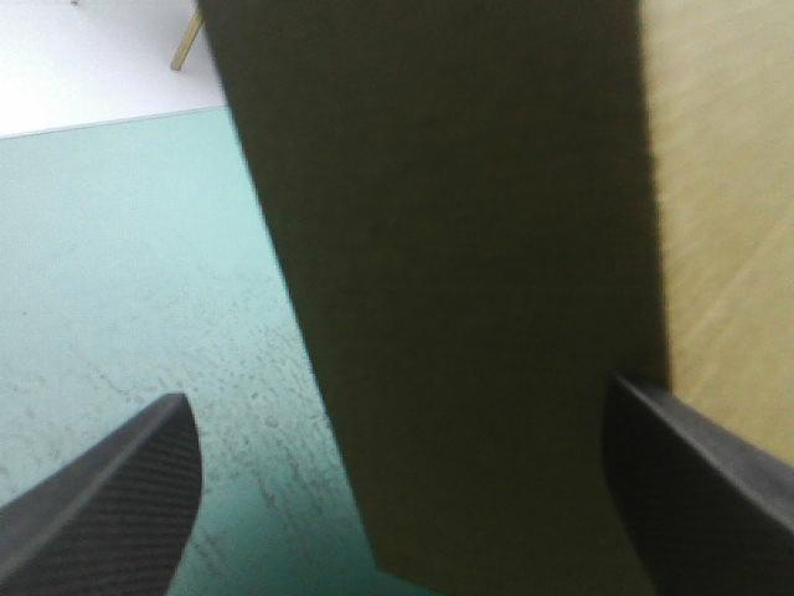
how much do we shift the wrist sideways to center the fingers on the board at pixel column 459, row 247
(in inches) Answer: Right: 0.5 in.
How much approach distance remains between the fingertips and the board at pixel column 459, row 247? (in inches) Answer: 0.7 in.
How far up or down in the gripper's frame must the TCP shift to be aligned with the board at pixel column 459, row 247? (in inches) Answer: Up: 1.2 in.
